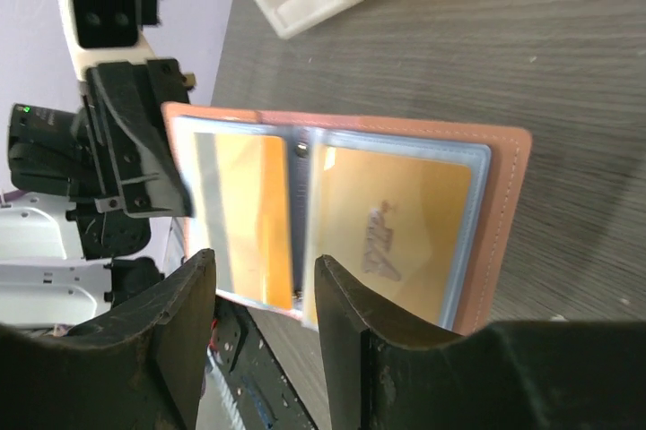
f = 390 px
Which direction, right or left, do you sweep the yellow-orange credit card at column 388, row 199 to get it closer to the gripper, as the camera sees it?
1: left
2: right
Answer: 1: left
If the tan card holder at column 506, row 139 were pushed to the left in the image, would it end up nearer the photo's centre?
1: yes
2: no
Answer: 1: yes
